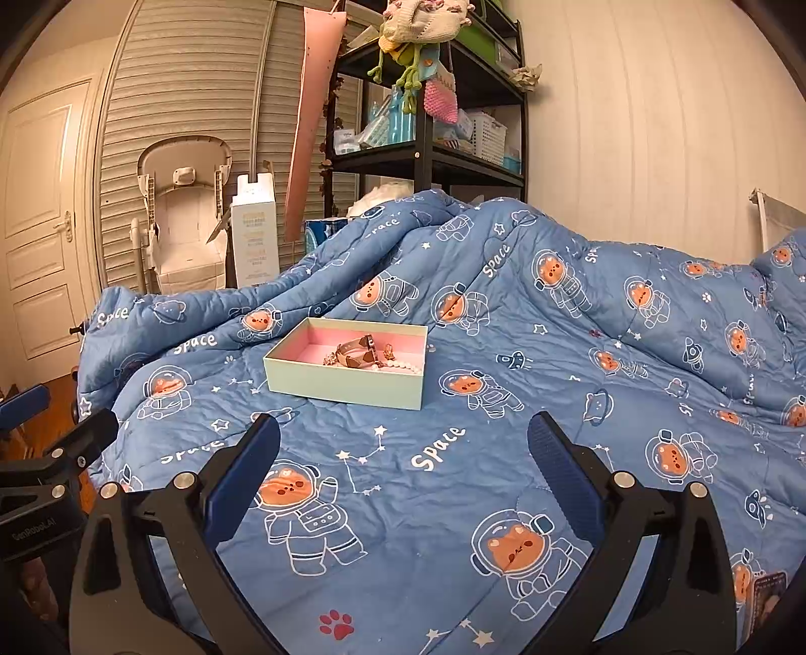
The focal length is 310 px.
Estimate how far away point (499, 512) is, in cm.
21.6
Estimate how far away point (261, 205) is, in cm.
65.7
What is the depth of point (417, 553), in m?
0.181
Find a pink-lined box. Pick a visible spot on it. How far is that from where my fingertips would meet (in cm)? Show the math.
Where the fingertips would meet: pixel (405, 410), depth ≈ 12.9 cm
Pink-lined box: pixel (295, 369), depth ≈ 35.6 cm
Forward = object depth - fingertip depth = 35.6 - 12.9 = 22.7 cm
Right of the fingertips ≈ -13.0 cm
Down from the fingertips ≈ 1.7 cm
Straight-line distance = √(forward² + right² + down²) = √(22.7² + (-13.0)² + 1.7²) = 26.2 cm
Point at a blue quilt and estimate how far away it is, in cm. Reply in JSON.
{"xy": [415, 533], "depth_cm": 19.9}
